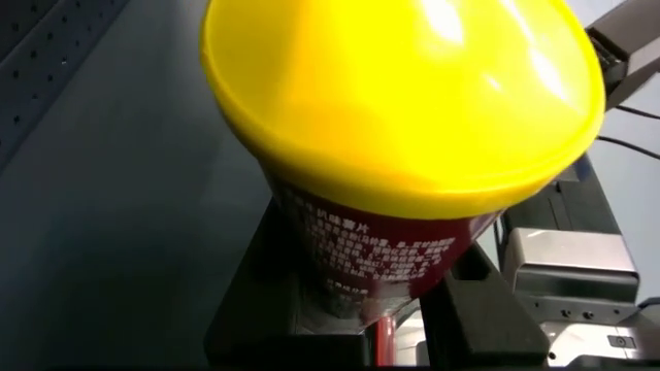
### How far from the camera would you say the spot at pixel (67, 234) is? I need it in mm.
Approximately 245 mm

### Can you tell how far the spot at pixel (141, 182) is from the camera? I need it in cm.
Approximately 27.3 cm

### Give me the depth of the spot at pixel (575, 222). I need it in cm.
Approximately 44.3 cm

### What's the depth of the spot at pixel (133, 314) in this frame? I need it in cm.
Approximately 22.1 cm

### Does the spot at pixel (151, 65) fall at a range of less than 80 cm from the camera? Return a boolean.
True

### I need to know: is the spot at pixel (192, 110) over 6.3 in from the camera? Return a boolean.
True

